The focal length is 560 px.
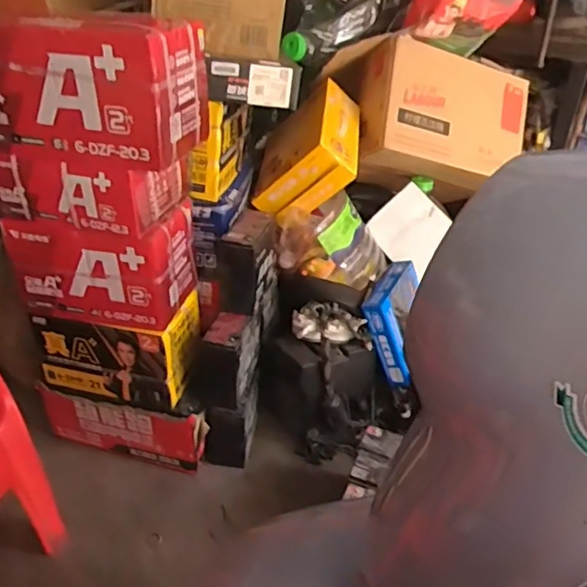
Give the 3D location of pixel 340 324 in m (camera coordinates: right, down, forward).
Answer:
(0.110, 0.075, 1.350)

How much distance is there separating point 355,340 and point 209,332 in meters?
0.376

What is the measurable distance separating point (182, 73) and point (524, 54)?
1.440 meters

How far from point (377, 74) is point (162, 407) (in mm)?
1010

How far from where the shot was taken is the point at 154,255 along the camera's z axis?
1.081m

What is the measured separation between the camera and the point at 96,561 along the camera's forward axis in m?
1.249

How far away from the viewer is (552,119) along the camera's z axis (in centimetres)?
195.1

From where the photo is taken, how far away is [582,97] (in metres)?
1.868

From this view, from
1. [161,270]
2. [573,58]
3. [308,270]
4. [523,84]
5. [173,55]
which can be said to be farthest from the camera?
[573,58]

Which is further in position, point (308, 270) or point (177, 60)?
point (308, 270)

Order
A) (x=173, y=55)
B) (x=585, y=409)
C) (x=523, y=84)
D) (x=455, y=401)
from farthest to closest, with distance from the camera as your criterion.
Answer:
1. (x=523, y=84)
2. (x=173, y=55)
3. (x=455, y=401)
4. (x=585, y=409)

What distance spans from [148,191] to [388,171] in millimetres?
756

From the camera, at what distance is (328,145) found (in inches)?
51.24

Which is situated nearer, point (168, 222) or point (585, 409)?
point (585, 409)

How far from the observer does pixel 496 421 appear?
0.387 metres

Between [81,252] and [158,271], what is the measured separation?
150 mm

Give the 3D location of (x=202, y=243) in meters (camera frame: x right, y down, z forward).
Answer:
(-0.210, -0.114, 1.286)

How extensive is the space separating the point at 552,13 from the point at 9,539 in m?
1.971

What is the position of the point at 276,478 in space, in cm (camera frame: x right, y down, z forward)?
(-4.2, 45.3, 136.1)

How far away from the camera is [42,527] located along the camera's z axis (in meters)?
1.122

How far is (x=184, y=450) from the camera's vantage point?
50.37 inches

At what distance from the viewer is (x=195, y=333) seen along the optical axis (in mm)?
1319

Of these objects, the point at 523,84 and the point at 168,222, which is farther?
the point at 523,84
